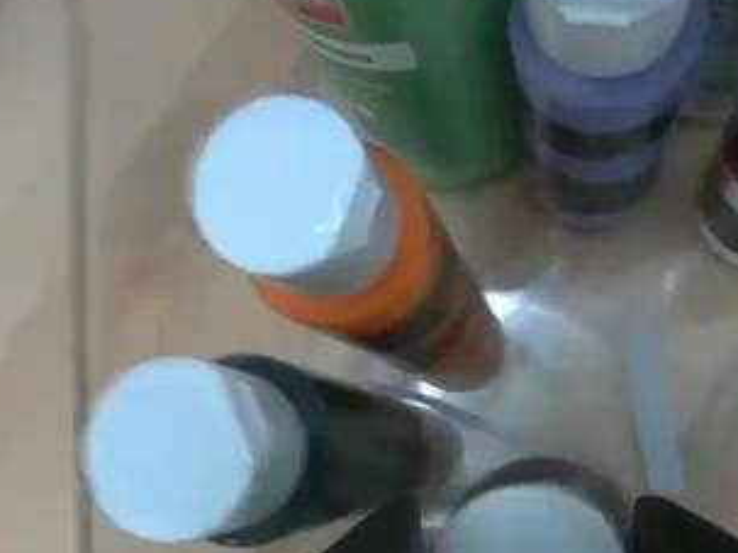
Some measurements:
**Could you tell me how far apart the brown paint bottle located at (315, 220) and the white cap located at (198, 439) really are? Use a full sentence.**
In the real scene, the brown paint bottle located at (315, 220) and the white cap located at (198, 439) are separated by 0.035 meters, point to point.

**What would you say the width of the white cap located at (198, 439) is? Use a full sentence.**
A grasp on the white cap located at (198, 439) requires a jaw opening of about 0.032 meters.

